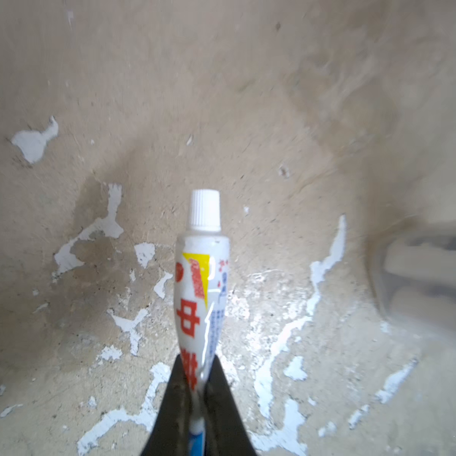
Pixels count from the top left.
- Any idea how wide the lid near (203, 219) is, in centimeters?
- 1.0 cm
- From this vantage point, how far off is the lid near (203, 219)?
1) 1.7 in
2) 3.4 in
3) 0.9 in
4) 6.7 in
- 2
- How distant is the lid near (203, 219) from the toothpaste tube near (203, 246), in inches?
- 0.3 in
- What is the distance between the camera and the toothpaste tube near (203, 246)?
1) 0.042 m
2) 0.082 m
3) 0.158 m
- 2
